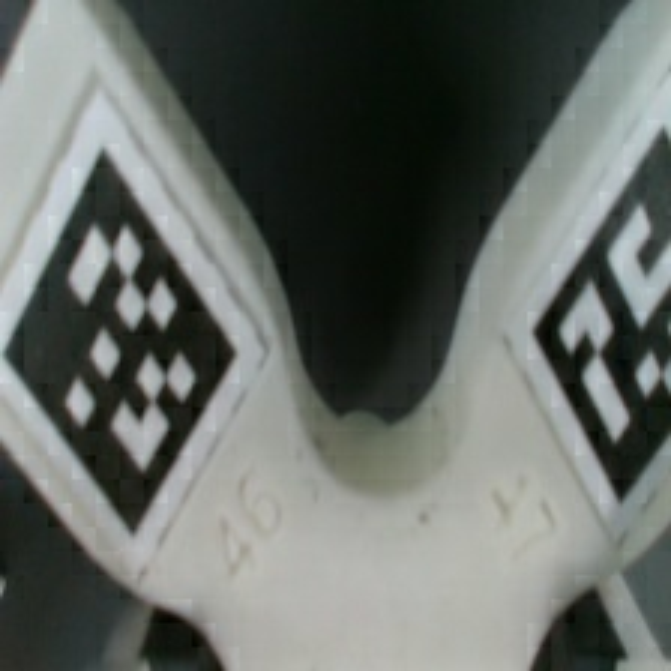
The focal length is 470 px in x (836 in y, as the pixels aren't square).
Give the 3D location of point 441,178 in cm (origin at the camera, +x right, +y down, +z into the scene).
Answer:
(2.3, -1.9, 10.7)

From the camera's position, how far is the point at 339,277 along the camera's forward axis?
0.110 metres

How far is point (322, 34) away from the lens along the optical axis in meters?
0.101

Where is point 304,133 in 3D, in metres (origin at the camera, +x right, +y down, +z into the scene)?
(-0.008, -0.024, 0.104)

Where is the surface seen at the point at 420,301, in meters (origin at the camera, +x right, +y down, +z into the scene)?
(0.019, -0.004, 0.113)

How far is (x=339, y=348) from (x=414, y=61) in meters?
0.040

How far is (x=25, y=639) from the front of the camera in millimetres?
121

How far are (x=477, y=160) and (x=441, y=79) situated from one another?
0.013 m

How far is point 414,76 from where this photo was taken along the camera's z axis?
10.3 cm

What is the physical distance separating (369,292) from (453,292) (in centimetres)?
2.0

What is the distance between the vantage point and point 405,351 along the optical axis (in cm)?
11.5

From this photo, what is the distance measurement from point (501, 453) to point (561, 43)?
66 mm

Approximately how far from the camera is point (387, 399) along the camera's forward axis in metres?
0.117

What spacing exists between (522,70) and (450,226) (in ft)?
0.079

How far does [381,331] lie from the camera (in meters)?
0.114

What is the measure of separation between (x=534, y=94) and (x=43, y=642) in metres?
0.141

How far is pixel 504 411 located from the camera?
0.061 meters

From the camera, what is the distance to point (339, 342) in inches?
4.48
